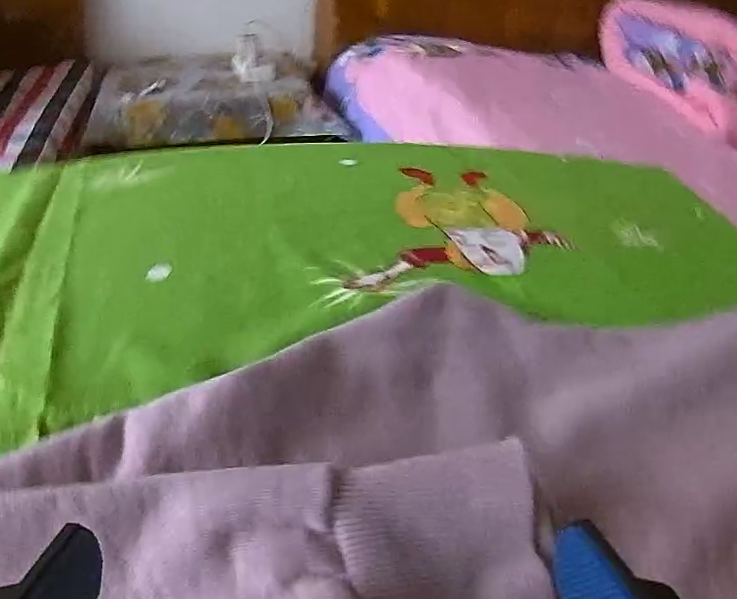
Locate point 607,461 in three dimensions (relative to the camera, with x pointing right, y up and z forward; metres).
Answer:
(0.099, -0.063, 0.205)

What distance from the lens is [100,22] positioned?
1.183 meters

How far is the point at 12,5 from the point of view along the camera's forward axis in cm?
102.6

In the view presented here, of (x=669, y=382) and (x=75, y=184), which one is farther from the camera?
(x=75, y=184)

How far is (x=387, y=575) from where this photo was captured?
14.1cm

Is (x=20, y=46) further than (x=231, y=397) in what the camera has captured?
Yes

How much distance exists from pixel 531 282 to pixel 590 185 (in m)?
0.194

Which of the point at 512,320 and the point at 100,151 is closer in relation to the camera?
the point at 512,320

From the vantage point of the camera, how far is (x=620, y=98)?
1.186 m

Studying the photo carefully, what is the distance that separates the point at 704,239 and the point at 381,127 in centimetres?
72.3

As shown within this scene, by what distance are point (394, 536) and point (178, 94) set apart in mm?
1124

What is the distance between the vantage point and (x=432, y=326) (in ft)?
0.777

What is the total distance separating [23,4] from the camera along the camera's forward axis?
104.1 centimetres

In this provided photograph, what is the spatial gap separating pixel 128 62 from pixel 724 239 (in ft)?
4.566

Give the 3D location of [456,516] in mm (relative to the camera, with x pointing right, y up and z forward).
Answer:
(27, -64, 157)

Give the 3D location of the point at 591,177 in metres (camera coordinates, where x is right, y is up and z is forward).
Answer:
(0.204, 0.116, 0.474)

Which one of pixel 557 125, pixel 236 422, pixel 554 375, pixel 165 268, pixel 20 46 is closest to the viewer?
pixel 236 422

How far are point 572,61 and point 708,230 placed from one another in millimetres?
1182

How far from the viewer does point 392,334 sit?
228 mm

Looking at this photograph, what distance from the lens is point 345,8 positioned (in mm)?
1272

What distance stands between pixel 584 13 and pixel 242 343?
1638 millimetres

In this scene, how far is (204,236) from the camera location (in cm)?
30.7

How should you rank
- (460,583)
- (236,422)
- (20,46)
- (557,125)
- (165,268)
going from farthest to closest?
(20,46) → (557,125) → (165,268) → (236,422) → (460,583)
